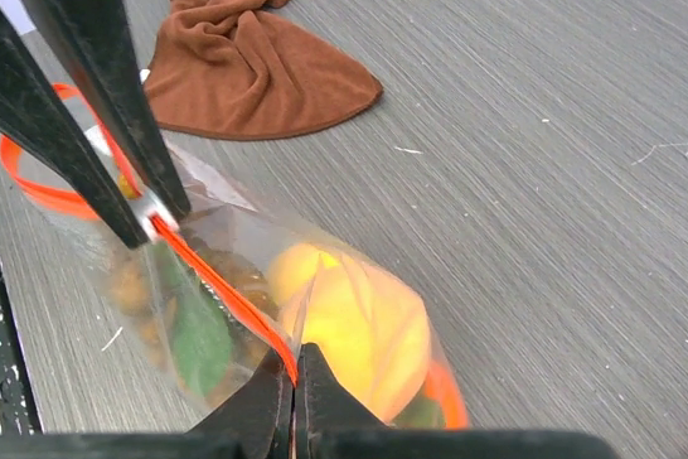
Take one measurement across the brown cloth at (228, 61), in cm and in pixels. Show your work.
Real span ~ 22.5 cm
Opposite edges: (151, 61), (357, 61)
Apparent span = 357 - 151 = 206 px
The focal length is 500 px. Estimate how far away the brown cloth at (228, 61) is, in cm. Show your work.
Depth = focal length * real span / apparent span = 500 * 22.5 / 206 = 54.6 cm
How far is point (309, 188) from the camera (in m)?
0.439
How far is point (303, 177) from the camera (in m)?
0.446
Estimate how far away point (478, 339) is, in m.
0.358
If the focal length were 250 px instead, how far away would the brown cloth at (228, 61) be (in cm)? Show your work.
Depth = focal length * real span / apparent span = 250 * 22.5 / 206 = 27.3 cm
